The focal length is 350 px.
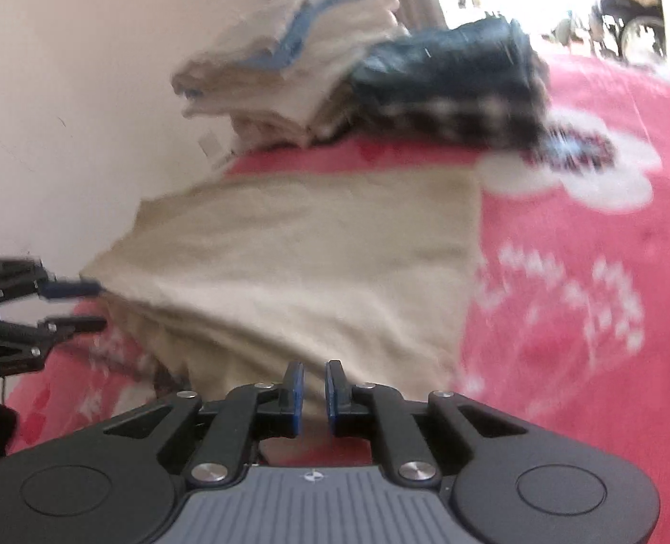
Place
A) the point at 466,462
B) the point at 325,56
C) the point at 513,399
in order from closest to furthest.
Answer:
the point at 466,462 → the point at 513,399 → the point at 325,56

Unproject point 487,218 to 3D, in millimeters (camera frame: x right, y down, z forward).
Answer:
(129, -46, 278)

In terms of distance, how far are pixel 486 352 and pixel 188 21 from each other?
154.1 centimetres

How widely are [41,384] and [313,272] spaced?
0.385 metres

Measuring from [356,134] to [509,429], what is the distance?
0.468 meters

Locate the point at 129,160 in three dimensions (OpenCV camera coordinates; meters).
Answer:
(-0.723, -0.407, 1.060)

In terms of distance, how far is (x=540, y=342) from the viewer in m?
0.187

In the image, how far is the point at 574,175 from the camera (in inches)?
11.03

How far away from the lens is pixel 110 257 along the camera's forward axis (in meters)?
0.394

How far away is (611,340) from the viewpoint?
16.6cm

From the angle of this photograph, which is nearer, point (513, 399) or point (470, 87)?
point (513, 399)

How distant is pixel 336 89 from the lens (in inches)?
17.75

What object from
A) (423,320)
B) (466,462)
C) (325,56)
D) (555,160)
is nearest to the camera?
(466,462)

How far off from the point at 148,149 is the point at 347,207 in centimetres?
113.2

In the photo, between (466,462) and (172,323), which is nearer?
(466,462)

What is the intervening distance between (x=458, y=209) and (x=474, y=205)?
0.59 inches

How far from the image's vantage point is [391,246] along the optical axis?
10.22 inches

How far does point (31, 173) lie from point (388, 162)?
3.527 feet

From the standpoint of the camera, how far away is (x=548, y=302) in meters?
0.203

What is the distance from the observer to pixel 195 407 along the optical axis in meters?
0.077

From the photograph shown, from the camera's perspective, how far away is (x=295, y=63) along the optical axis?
0.405m

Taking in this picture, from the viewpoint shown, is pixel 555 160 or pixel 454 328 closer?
pixel 454 328

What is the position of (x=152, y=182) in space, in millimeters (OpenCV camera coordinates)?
(-672, -338, 1162)
